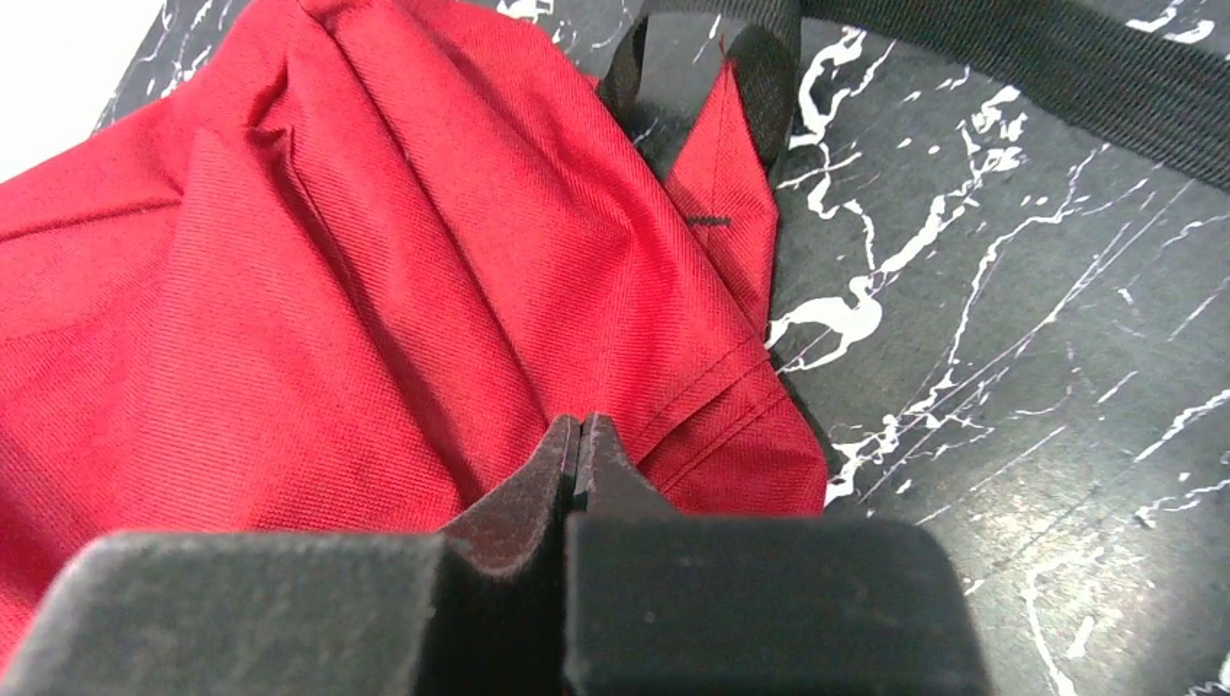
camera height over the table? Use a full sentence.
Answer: The camera is 0.195 m above the table.
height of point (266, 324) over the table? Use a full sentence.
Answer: Point (266, 324) is 0.072 m above the table.
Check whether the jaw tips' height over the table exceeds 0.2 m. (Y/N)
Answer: N.
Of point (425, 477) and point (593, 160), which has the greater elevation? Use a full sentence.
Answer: The one that's higher is point (425, 477).
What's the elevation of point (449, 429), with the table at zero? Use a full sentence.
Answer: Measured up from the table, point (449, 429) is at 0.043 m.
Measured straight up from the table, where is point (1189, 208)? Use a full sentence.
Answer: Measured up from the table, point (1189, 208) is at 0.000 m.
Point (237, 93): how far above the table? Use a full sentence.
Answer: Relative to the table, the height of point (237, 93) is 0.065 m.
